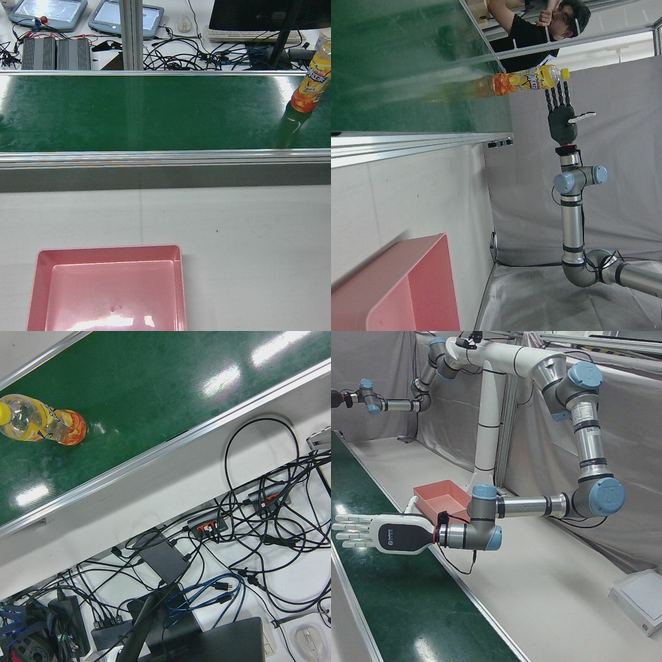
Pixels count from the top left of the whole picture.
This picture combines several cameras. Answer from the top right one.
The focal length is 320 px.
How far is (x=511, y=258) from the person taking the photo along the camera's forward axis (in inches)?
68.52

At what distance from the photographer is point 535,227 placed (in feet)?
5.756

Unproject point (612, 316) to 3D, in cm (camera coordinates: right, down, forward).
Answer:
(43.9, 57.4, 123.5)

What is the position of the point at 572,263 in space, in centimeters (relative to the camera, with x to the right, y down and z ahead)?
(29.1, 37.7, 125.1)

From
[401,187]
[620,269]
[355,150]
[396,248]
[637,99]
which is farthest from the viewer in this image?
[637,99]

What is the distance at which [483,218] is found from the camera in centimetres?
153.1

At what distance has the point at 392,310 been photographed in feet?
1.969

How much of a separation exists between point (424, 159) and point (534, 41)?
1.240 meters

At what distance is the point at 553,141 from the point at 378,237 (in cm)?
122.8

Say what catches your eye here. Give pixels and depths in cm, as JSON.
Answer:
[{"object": "person", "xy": [530, 27], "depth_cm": 181.1}]

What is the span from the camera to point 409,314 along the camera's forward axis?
2.195ft

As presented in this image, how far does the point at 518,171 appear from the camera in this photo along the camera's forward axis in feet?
5.648

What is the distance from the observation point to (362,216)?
545 millimetres

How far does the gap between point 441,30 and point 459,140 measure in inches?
6.14

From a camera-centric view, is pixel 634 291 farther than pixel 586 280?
Yes

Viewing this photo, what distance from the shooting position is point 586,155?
1.675 m

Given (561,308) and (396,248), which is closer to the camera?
(396,248)

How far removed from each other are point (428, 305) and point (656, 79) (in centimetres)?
147.4
